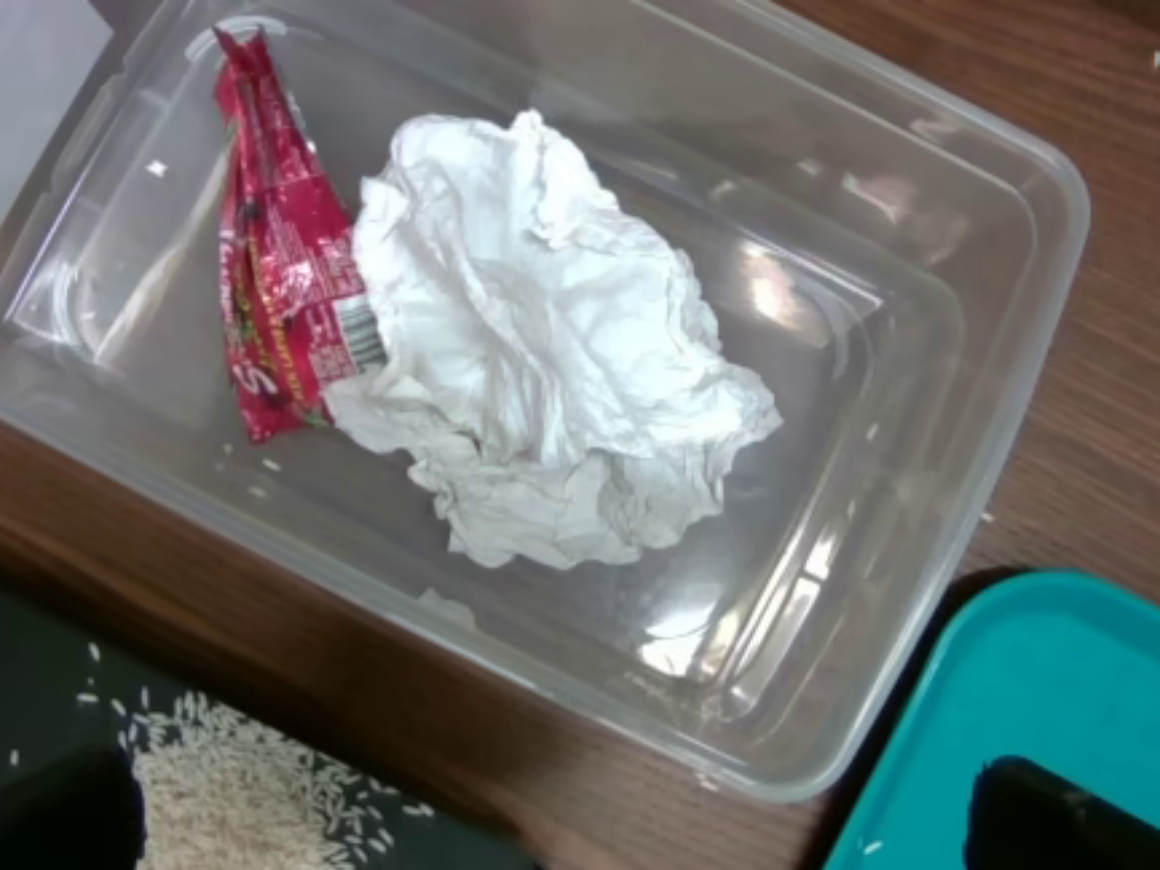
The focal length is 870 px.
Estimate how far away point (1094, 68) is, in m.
0.345
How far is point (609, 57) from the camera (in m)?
0.305
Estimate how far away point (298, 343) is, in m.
0.295
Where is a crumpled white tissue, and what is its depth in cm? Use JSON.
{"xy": [542, 333], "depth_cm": 29.2}
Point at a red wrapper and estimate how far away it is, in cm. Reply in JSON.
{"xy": [266, 244], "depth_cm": 30.0}
